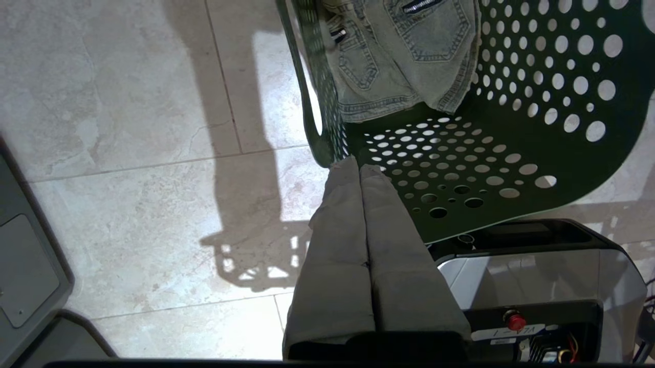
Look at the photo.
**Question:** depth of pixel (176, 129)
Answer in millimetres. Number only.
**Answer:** 573

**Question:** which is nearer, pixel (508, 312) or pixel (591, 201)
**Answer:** pixel (508, 312)

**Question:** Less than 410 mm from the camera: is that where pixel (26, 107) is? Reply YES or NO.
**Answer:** NO

